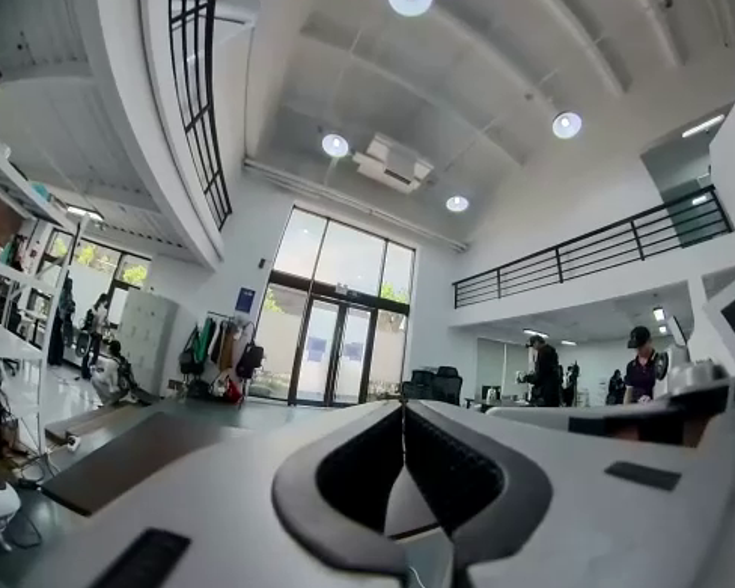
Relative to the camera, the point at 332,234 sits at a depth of 585.7 cm.
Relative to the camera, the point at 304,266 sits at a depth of 538.4 cm.
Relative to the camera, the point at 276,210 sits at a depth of 512.5 cm.
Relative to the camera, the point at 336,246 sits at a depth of 583.4 cm.
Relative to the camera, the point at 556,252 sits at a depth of 364.4 cm.
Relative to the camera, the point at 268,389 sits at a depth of 456.7 cm.
